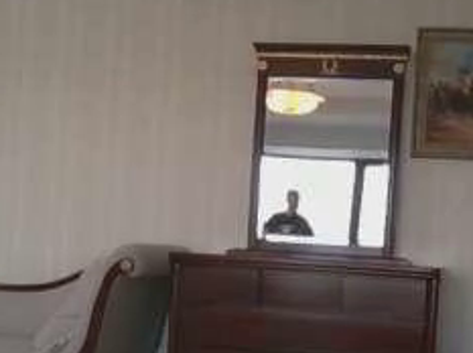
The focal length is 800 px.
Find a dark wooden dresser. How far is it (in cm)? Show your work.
Pixel: (346, 323)
Edges: (172, 313), (435, 329)
Apparent span = sqrt((435 - 172)^2 + (329 - 313)^2) = 263 px
True span ≈ 111.9 cm
Distance = focal length * true span / apparent span = 800 * 111.9 / 263 = 340.4 cm
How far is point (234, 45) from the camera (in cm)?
383.9
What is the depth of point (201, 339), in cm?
342.2
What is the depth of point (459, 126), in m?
3.69
